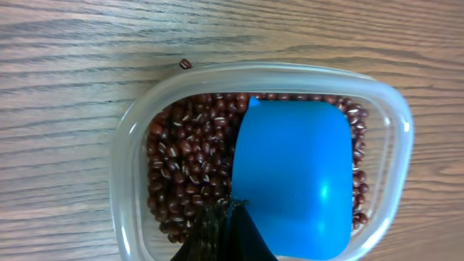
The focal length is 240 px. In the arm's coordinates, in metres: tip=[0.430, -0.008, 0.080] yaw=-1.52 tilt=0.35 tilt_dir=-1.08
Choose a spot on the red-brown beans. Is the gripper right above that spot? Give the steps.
Red-brown beans: pixel (188, 174)
Spot straight below the gripper: (208, 173)
Offset right in the picture ≈ -0.011 m
Offset up in the picture ≈ 0.001 m
Picture right, in the arm's axes = (cos(yaw), sin(yaw)) = (cos(-1.52), sin(-1.52)) = (0.051, -0.999)
Picture up, in the arm's axes = (-sin(yaw), cos(yaw)) = (0.999, 0.051)
Move = offset right · picture right + offset up · picture up = -0.011 · (0.051, -0.999) + 0.001 · (0.999, 0.051) = (0.000, 0.011) m
Target = tip + move = (0.430, -0.008) + (0.000, 0.011) = (0.430, 0.003) m
Distance to move = √(0.000² + 0.011²) = 0.011 m
Lined up (within 0.02 m)? 0.011 < 0.02, so yes
